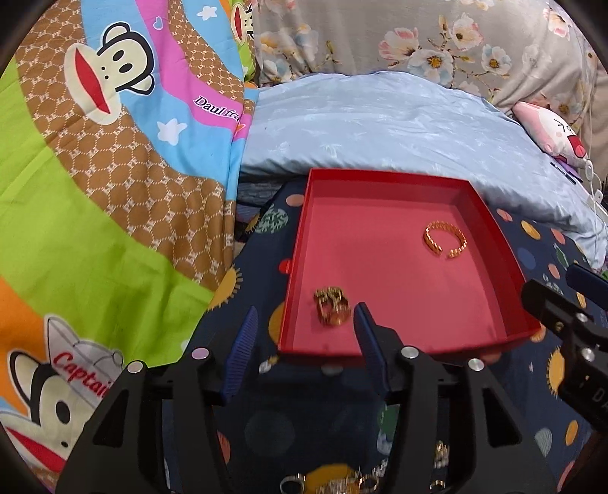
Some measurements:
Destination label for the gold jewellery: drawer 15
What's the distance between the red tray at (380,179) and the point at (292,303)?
21.1 centimetres.
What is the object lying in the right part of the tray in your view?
A gold ring-shaped piece of jewellery
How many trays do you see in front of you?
There is one tray.
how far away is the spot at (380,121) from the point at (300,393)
52.3 centimetres.
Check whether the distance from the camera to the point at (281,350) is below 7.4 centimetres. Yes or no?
No.
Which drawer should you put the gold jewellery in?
Drawer 15
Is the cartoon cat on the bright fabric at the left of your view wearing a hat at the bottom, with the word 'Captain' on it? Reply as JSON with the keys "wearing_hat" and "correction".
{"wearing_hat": true, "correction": "The cartoon character is a monkey, not a cat."}
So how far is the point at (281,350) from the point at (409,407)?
10.9 centimetres.
